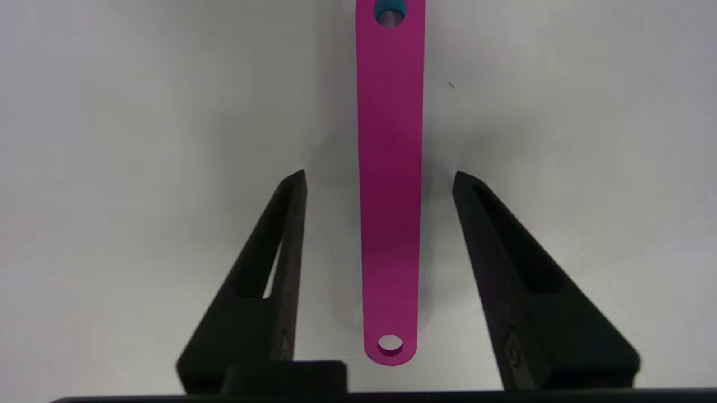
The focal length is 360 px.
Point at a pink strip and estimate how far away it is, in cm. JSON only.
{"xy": [389, 46], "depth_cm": 10.3}
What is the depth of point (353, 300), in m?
0.15
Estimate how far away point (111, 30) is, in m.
0.13
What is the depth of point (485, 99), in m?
0.12
